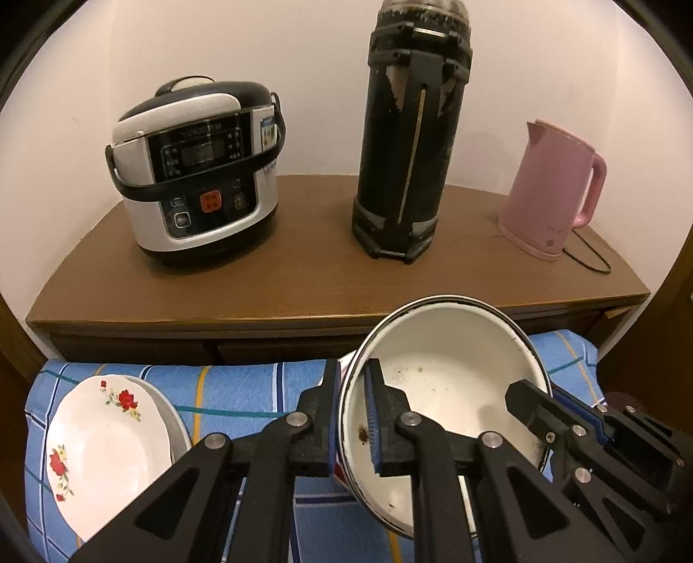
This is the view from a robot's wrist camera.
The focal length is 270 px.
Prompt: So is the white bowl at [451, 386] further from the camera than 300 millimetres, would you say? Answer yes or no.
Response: no

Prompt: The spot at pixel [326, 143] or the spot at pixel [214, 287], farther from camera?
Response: the spot at pixel [326, 143]

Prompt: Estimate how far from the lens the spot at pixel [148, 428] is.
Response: 159 millimetres

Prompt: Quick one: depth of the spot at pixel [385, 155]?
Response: 246 millimetres

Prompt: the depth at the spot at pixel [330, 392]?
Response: 91 millimetres

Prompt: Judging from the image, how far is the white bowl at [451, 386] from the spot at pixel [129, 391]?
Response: 264 millimetres

